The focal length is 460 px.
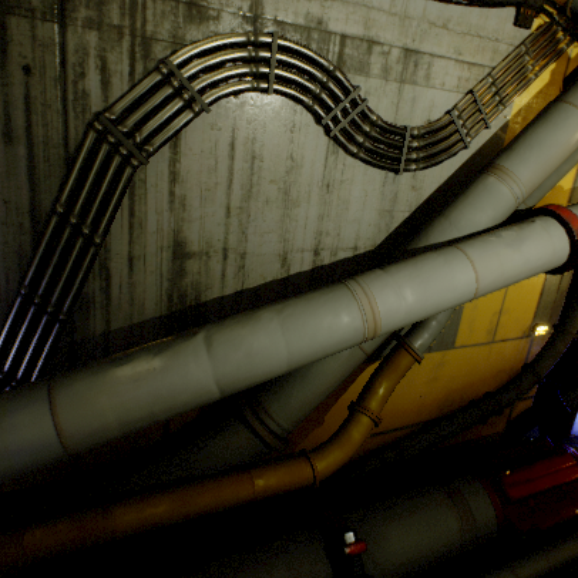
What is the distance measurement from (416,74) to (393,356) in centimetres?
262

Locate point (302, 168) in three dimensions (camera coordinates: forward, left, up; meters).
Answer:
(3.90, -0.12, 1.06)

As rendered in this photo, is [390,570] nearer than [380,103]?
No

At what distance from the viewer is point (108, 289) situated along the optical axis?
3726 millimetres

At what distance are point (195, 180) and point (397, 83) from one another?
6.57ft

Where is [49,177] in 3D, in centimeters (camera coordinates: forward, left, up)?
(324, 167, 79)

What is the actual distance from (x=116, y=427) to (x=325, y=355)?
4.54 feet

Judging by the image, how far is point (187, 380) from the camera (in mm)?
2904

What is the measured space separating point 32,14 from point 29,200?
3.91 feet

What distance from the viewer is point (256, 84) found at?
3.39m

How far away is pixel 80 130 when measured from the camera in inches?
125

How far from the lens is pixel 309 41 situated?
11.4 ft

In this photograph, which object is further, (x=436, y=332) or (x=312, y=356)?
(x=436, y=332)

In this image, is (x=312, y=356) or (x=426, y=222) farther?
(x=426, y=222)

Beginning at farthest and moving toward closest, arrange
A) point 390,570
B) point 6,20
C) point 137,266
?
point 390,570 → point 137,266 → point 6,20

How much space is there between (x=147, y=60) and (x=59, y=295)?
183 cm

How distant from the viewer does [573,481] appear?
5561mm

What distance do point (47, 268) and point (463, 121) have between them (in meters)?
3.83

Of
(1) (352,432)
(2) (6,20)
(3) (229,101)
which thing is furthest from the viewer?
(1) (352,432)

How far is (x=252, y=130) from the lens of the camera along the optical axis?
361cm

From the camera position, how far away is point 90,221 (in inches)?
133

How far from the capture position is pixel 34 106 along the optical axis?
9.94 ft

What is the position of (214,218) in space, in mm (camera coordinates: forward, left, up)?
(3797, 613, 599)
